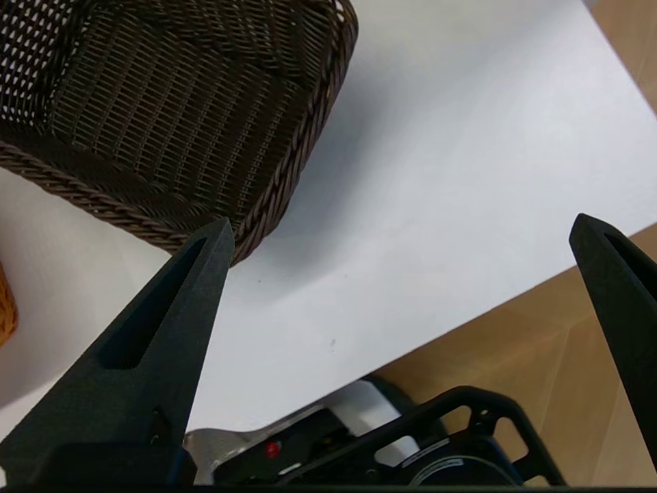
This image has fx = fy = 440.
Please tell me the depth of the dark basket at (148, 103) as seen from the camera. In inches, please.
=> 15.4 inches.
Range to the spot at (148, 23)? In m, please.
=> I'd say 0.398 meters.
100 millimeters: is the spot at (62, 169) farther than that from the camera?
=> yep
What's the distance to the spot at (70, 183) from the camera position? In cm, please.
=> It's roughly 28.8 centimeters from the lens.
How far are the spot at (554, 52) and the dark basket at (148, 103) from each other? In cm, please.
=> Roughly 33.9 centimeters.
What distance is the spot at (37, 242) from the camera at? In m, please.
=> Close to 0.407 meters.
